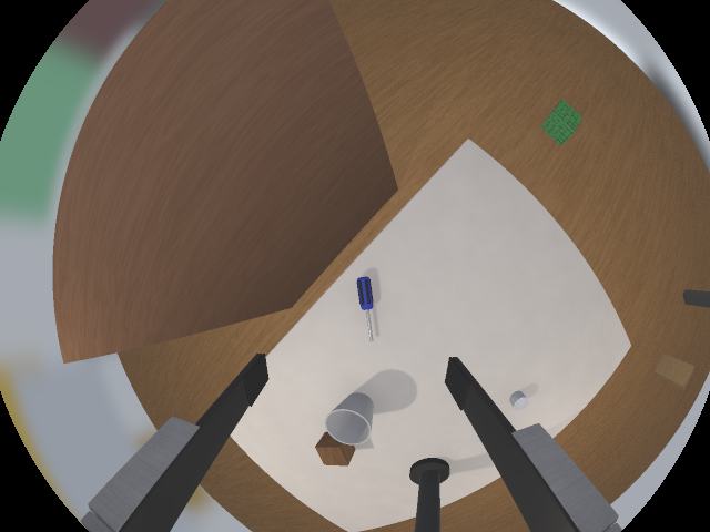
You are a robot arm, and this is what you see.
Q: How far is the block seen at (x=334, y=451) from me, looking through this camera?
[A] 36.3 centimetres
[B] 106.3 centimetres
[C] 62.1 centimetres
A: [A]
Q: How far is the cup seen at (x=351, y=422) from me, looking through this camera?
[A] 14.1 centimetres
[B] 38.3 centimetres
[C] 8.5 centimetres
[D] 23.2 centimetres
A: [B]
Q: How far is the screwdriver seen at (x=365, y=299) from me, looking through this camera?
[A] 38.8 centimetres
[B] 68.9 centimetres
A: [A]
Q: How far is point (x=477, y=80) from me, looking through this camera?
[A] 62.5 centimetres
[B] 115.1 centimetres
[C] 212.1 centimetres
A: [B]
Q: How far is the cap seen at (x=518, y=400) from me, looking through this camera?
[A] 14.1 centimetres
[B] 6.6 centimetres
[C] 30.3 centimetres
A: [C]
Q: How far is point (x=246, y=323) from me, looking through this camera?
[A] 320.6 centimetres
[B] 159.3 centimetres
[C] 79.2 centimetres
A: [B]
